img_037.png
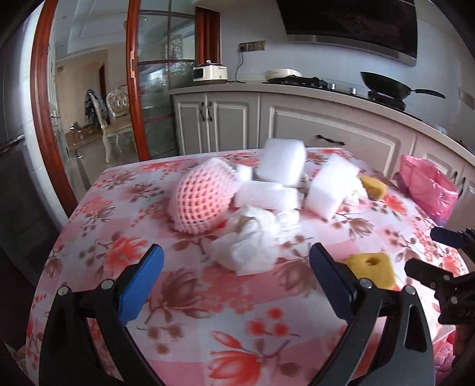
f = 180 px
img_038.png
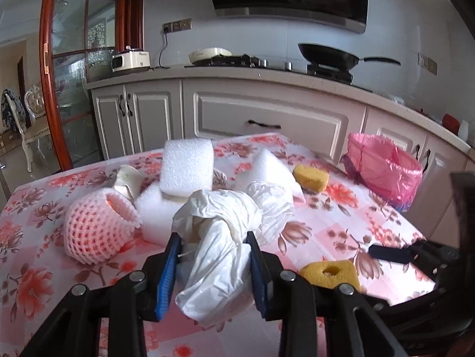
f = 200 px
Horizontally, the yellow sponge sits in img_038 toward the right.
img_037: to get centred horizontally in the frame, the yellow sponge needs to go left.
